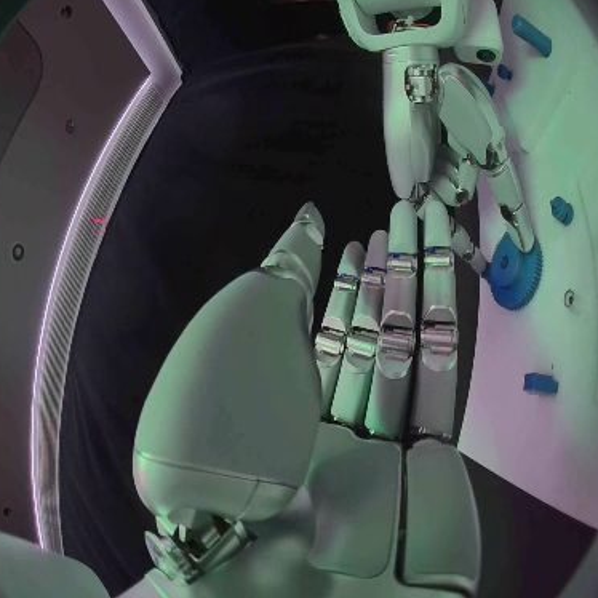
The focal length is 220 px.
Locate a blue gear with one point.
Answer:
(506, 274)

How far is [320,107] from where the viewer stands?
2.185 ft

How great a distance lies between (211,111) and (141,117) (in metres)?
0.588

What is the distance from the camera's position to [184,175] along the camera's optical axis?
787 mm

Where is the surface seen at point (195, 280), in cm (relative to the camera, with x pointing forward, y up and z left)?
(63.9, 4.6, 32.4)

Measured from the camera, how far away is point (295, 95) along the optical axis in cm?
71.8

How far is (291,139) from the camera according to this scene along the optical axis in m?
0.666

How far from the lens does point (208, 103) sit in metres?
0.891

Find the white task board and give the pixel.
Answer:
(584, 301)

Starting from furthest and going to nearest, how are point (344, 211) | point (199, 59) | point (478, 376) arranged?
point (199, 59), point (344, 211), point (478, 376)

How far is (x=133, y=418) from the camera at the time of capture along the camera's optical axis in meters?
0.579

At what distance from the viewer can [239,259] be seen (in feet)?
2.012

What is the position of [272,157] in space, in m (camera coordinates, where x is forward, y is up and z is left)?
(0.670, 0.381, 0.086)

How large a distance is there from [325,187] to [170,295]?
0.567 m

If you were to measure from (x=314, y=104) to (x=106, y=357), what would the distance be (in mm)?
1155

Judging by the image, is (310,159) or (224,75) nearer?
(310,159)

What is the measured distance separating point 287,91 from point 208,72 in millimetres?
749

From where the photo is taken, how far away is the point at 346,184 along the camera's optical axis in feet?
1.888

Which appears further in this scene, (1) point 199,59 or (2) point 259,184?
(1) point 199,59
